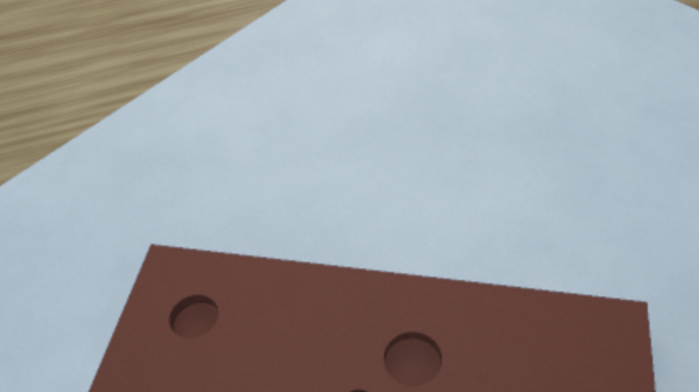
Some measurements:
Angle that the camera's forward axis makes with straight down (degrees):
39 deg
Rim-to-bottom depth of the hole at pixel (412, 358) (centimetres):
0.6 centimetres
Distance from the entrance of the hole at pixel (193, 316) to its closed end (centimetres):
0.7 centimetres
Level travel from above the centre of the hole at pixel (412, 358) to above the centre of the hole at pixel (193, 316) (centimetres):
8.6 centimetres
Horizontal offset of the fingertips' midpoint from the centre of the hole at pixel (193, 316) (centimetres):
11.8 centimetres
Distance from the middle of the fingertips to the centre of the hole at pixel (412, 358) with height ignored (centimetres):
6.3 centimetres
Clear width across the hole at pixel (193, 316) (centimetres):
1.9 centimetres
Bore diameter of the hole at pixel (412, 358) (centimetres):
2.2 centimetres
